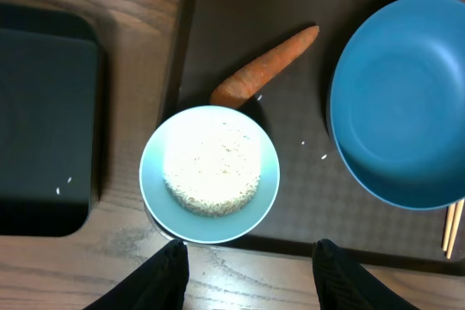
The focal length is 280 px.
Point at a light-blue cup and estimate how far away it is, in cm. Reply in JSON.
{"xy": [201, 229], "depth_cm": 25.9}
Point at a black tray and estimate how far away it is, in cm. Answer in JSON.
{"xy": [390, 236], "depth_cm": 32.2}
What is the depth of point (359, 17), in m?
0.296
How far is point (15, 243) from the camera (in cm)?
26.9
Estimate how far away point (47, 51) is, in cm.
25.7
